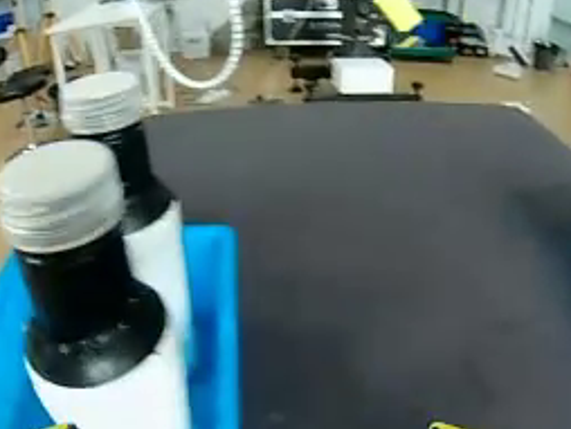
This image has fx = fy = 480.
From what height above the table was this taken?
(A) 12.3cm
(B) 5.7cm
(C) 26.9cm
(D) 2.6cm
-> C
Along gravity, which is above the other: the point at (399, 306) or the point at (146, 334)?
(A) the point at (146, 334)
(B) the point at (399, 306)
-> A
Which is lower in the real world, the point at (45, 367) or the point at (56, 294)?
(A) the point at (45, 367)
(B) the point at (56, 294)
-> A
